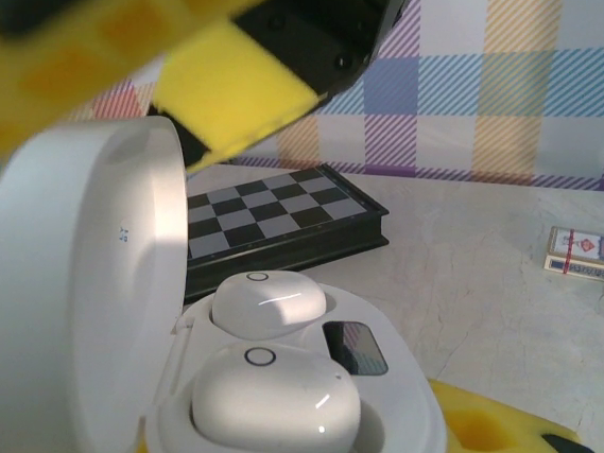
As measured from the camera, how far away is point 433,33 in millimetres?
612

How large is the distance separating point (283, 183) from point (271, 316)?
1.655 ft

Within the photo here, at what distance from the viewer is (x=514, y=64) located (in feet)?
1.930

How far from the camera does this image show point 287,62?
13.7 centimetres

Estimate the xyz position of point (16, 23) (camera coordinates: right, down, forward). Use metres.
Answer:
(-0.028, -0.020, 0.040)

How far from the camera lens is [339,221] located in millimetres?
462

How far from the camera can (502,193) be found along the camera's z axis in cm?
57.1

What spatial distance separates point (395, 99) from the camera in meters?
0.679

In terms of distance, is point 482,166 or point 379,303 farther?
point 482,166

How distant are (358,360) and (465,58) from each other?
646 millimetres

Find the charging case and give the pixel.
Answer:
(75, 310)

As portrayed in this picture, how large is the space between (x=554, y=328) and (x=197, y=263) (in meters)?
0.326

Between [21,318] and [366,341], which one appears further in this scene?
[366,341]

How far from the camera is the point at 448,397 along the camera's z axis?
68mm

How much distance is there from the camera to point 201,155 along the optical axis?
141 millimetres

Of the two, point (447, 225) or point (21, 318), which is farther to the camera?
point (447, 225)

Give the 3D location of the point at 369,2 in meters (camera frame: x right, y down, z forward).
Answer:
(0.017, -0.055, 0.104)

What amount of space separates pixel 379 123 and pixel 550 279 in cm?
39.5
